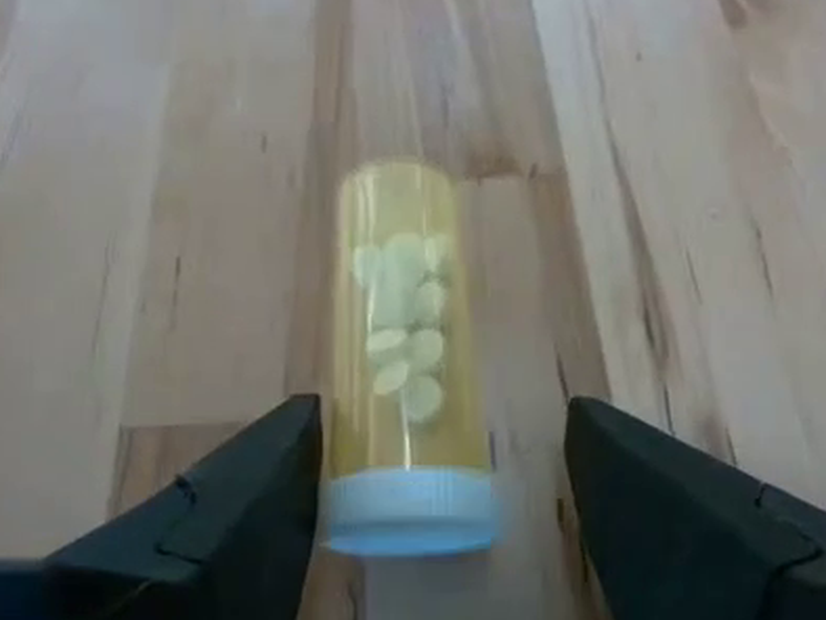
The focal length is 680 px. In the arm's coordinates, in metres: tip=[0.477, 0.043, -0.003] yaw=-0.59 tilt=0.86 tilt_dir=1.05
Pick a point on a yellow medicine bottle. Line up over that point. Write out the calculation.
Yellow medicine bottle: pixel (405, 382)
Spot straight below the gripper: (457, 429)
Offset right in the picture ≈ -0.007 m
Offset up in the picture ≈ 0.004 m
Picture right, in the arm's axes = (cos(yaw), sin(yaw)) = (cos(-0.59), sin(-0.59)) = (0.831, -0.556)
Picture up, in the arm's axes = (-sin(yaw), cos(yaw)) = (0.556, 0.831)
Move = offset right * picture right + offset up * picture up = -0.007 * (0.831, -0.556) + 0.004 * (0.556, 0.831) = (-0.004, 0.007) m
Target = tip + move = (0.477, 0.043) + (-0.004, 0.007) = (0.473, 0.050) m
Distance to move = sqrt((-0.004)^2 + 0.007^2) = 0.008 m
Lined up already (within 0.02 m)? 0.008 < 0.02, so yes
